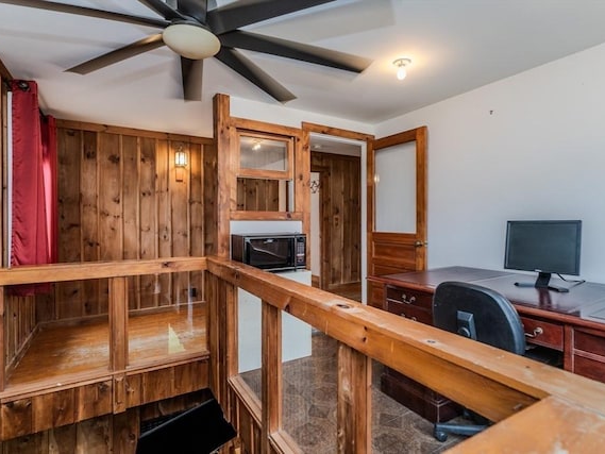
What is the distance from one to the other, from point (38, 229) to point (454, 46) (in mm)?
3343

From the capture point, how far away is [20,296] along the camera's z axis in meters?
2.64

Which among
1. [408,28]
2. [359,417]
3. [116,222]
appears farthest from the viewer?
[116,222]

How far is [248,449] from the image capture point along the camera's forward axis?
165 centimetres

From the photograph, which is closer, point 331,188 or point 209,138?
point 209,138

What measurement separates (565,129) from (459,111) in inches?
35.1

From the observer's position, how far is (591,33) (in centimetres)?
199

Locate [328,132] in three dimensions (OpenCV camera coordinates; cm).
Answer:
(28, -102, 359)

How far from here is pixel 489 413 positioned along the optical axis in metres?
0.62

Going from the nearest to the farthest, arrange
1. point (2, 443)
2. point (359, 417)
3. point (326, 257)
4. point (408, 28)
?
1. point (359, 417)
2. point (408, 28)
3. point (2, 443)
4. point (326, 257)

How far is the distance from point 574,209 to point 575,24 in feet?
3.78

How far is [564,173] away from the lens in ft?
7.55

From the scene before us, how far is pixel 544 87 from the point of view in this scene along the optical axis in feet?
7.85

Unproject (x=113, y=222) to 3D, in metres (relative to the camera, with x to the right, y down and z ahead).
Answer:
(-2.24, -0.05, 4.00)

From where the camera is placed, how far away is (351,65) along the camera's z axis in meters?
1.99

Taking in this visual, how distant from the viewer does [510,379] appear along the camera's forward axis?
599 millimetres

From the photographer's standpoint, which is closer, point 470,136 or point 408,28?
point 408,28

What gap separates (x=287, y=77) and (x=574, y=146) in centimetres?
213

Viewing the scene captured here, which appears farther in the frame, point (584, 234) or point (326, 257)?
point (326, 257)

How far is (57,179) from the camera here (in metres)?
3.69

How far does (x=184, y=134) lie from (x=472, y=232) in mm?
3584

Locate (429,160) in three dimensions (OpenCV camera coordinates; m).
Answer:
(1.26, -0.66, 3.27)

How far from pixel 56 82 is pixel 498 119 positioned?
11.9 ft
